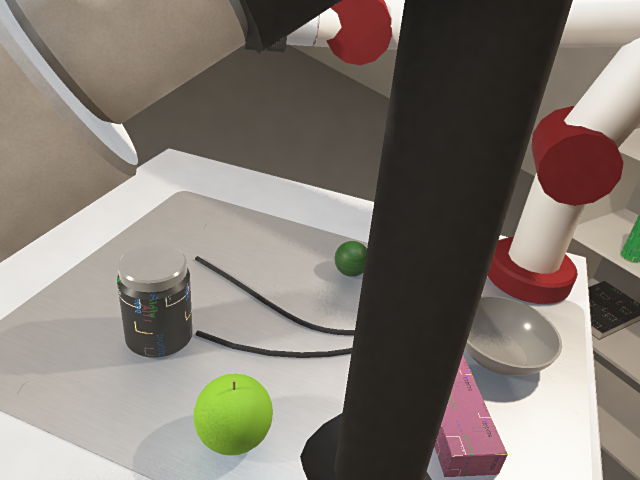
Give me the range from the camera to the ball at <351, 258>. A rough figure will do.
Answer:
about 70 cm
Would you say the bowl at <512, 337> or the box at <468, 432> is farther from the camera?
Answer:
the bowl
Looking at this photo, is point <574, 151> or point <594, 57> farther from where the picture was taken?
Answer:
point <594, 57>
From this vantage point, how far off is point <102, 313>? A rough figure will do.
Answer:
about 63 cm
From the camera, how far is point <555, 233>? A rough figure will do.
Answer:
about 69 cm
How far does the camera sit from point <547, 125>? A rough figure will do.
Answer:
about 67 cm
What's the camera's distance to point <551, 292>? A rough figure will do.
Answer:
about 71 cm
